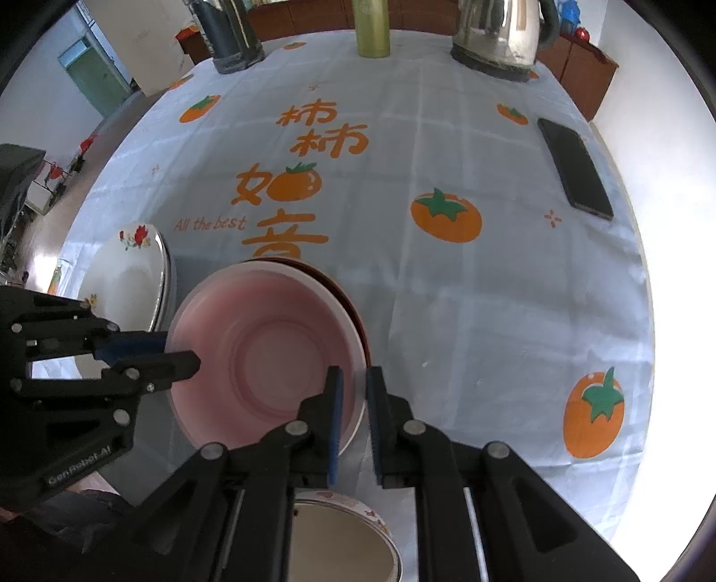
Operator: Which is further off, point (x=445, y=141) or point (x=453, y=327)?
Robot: point (x=445, y=141)
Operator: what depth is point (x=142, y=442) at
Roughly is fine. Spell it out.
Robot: nineteen centimetres
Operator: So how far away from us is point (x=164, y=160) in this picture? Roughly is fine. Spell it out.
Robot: thirty-two centimetres
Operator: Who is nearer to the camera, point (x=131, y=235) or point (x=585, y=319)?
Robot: point (x=585, y=319)
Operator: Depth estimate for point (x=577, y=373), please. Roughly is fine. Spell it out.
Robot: seventeen centimetres
